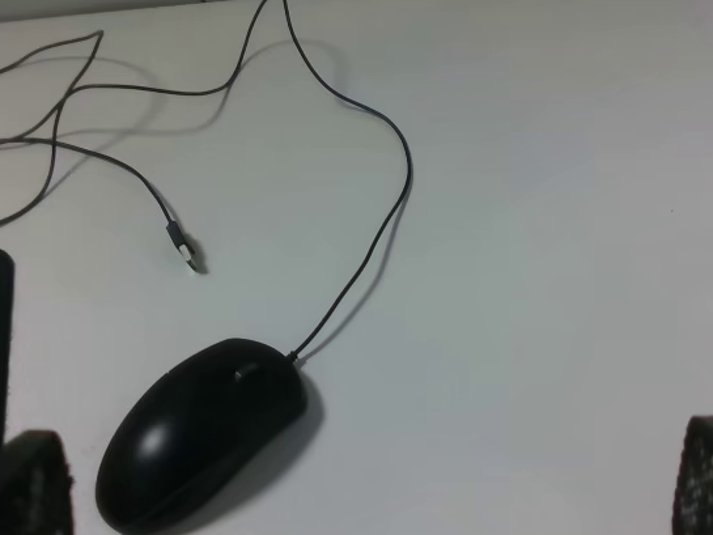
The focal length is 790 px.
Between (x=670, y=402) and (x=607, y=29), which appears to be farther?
(x=607, y=29)

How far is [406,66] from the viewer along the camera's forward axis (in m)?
0.595

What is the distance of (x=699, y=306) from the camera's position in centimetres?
45.0

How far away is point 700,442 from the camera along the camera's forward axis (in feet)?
0.373

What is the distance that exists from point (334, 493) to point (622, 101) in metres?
0.347

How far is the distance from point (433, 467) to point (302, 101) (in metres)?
0.293

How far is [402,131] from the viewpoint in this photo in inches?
21.58

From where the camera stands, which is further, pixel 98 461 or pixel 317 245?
pixel 317 245

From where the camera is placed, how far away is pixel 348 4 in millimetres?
647

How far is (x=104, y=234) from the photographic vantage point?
49.7 cm

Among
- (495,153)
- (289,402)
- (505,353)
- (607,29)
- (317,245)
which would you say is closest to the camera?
(289,402)

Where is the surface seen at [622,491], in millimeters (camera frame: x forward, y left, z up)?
(382, -126, -106)

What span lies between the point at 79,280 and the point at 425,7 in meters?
0.350

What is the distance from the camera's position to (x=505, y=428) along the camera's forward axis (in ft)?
1.325

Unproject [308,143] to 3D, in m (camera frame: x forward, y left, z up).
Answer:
(0.544, 0.033, 0.085)

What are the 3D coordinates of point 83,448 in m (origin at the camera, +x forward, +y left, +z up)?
(0.403, 0.138, -0.092)

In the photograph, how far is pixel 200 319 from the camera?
45.3 cm

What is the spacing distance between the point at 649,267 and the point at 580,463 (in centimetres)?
13.7

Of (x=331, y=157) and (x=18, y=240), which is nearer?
(x=18, y=240)

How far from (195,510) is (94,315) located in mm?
141

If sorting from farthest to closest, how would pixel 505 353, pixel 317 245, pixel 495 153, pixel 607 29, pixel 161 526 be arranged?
1. pixel 607 29
2. pixel 495 153
3. pixel 317 245
4. pixel 505 353
5. pixel 161 526

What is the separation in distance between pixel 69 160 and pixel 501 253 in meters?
0.294

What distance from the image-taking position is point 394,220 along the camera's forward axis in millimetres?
497
